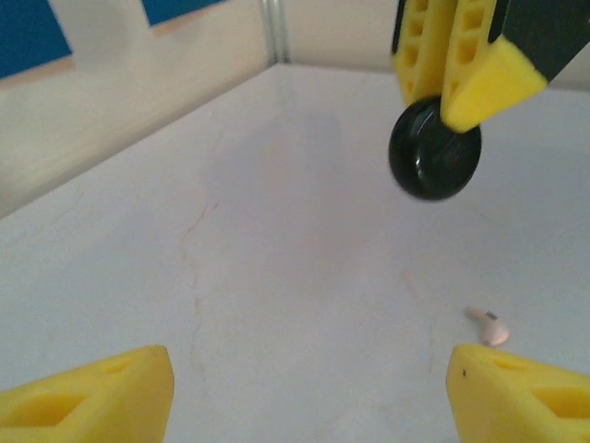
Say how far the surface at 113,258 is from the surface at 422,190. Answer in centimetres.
I get 30.8 cm.

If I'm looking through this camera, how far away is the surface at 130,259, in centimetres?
It's about 37.2 cm away.

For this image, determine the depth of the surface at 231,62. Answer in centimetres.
72.6 cm, roughly.

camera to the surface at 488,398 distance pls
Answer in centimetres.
About 7.4 cm from the camera.

